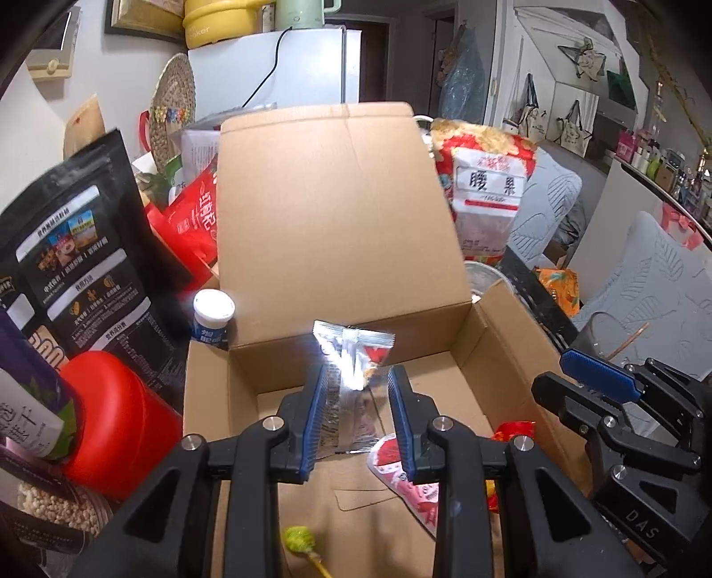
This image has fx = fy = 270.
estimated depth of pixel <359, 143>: 25.4 centimeters.
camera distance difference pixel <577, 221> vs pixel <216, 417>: 119.9 centimeters.
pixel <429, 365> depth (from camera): 30.1 centimeters.
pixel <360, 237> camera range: 24.0 centimeters.
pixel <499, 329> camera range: 22.4 centimeters.
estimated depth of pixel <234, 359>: 21.5 centimeters.
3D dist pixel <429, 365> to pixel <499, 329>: 10.2 centimeters.
